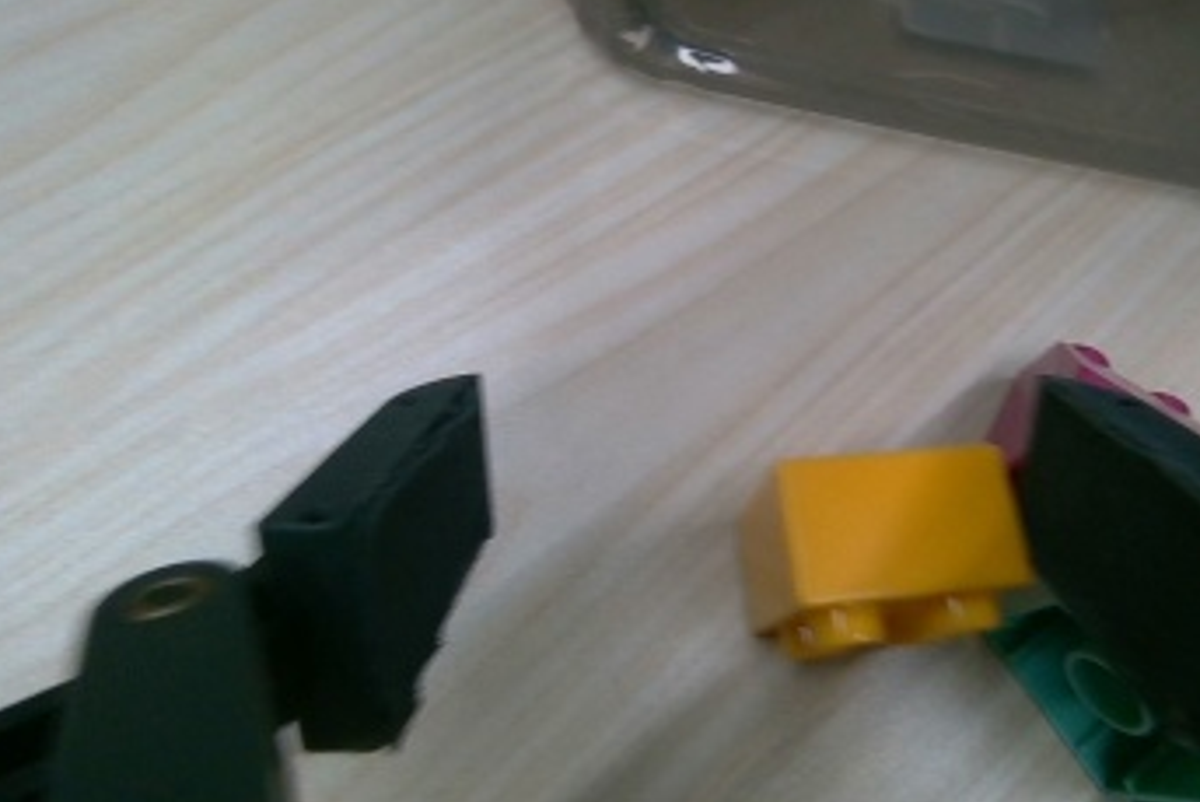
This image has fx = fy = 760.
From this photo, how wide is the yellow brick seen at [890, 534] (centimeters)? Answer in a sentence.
The physical width of the yellow brick seen at [890, 534] comes out to 2.6 centimetres.
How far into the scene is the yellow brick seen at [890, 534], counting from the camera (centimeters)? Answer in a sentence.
From the lens, the yellow brick seen at [890, 534] is about 9.8 centimetres away.
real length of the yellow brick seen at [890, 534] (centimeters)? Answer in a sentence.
The longest side of the yellow brick seen at [890, 534] is approximately 4.0 centimetres.
